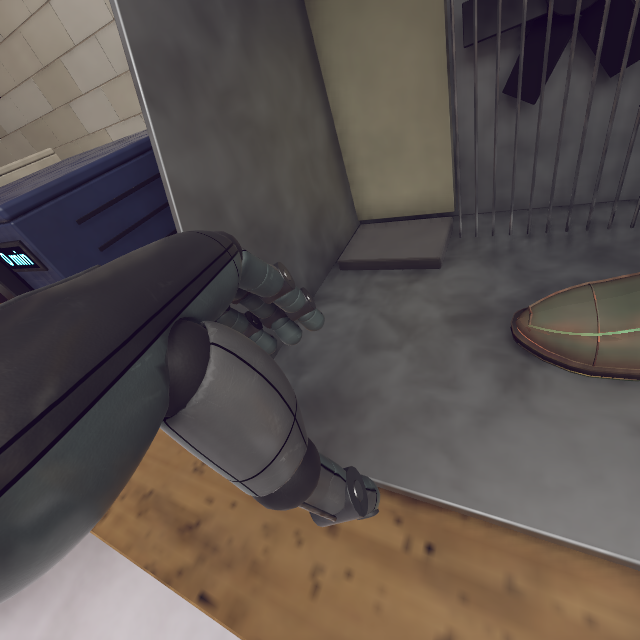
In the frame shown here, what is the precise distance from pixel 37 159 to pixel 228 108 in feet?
2.52

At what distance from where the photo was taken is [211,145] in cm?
32.3

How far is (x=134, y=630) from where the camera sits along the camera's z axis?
1055 mm

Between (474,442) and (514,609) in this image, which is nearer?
(514,609)

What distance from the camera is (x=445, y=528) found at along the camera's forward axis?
9.84 inches

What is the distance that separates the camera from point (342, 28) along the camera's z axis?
0.43m

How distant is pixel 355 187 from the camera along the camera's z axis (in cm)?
57.6

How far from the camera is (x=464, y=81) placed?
0.43 metres

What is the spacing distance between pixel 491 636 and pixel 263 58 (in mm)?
552

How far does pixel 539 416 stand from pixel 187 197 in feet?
1.19

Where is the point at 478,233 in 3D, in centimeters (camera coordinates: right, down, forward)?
(24.2, -13.2, 50.4)

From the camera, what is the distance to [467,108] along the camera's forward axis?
45.3 centimetres

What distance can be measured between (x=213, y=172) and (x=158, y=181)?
0.16 metres

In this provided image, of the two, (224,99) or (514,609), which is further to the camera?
(224,99)

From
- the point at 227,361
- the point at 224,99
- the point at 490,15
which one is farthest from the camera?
the point at 490,15

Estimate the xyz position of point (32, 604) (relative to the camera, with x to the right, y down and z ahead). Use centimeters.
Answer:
(-105.7, 104.6, 121.4)

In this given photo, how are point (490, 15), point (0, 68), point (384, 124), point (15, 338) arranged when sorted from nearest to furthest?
point (15, 338) → point (490, 15) → point (384, 124) → point (0, 68)

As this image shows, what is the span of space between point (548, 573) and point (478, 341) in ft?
0.66

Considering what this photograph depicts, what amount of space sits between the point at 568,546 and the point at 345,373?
8.92 inches

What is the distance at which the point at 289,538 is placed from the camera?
0.28m

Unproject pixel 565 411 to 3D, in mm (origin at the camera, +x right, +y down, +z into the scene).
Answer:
(204, 76, 275)

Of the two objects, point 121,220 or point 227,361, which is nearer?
point 227,361

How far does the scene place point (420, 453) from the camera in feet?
0.94
